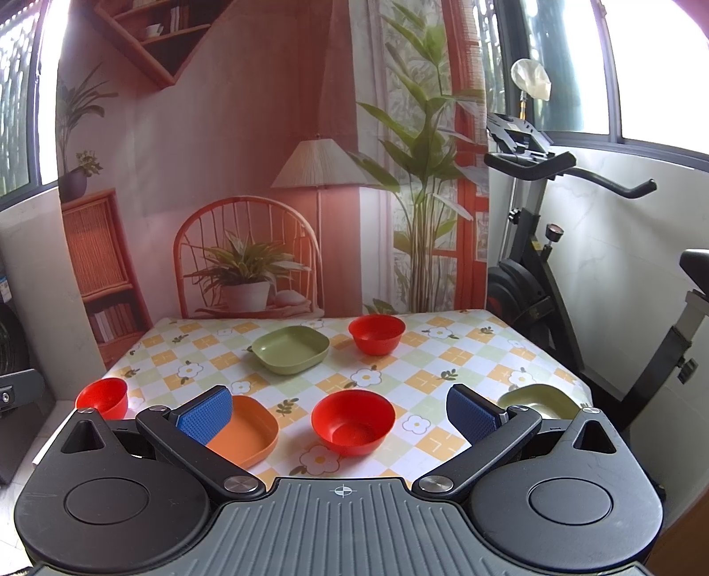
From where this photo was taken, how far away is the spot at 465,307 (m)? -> 0.981m or so.
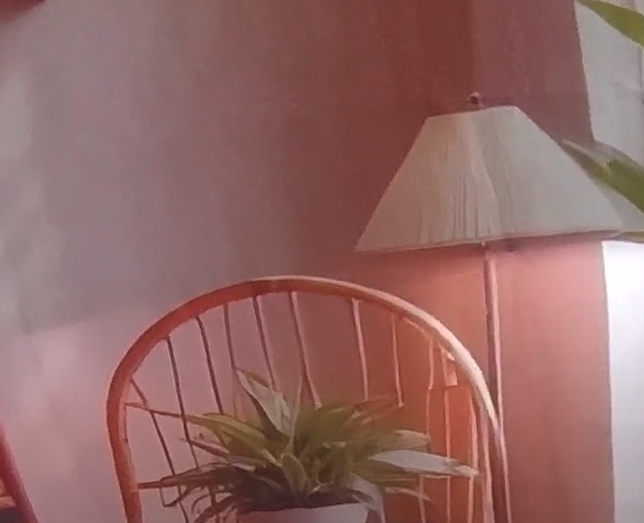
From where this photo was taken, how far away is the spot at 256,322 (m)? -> 0.708m or so.
